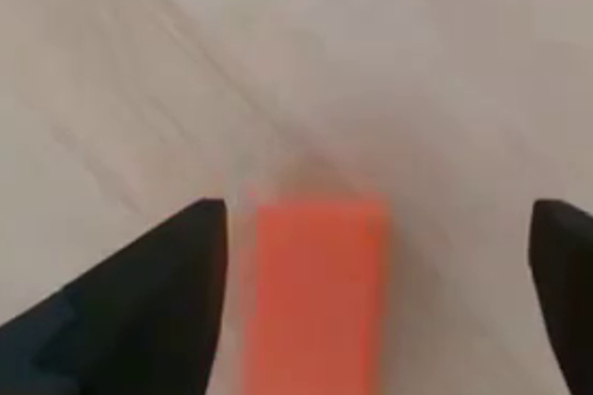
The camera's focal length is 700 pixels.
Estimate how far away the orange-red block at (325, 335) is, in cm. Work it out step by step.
Actual span ≈ 2.7 cm
Endpoints: (244, 329), (380, 339)
Span in pixels = sqrt((380 - 244)^2 + (339 - 329)^2) = 136 px
Distance = focal length * actual span / span in pixels = 700 * 2.7 / 136 = 13.9 cm
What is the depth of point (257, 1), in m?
0.167
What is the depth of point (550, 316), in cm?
10.0
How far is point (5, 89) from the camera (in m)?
0.171
